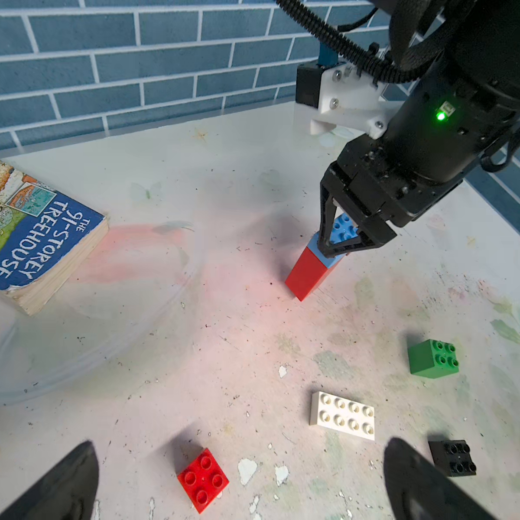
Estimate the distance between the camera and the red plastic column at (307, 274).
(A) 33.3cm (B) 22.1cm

(A)

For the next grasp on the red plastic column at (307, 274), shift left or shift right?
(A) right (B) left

(A)

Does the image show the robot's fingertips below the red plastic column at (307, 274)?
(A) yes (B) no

(A)

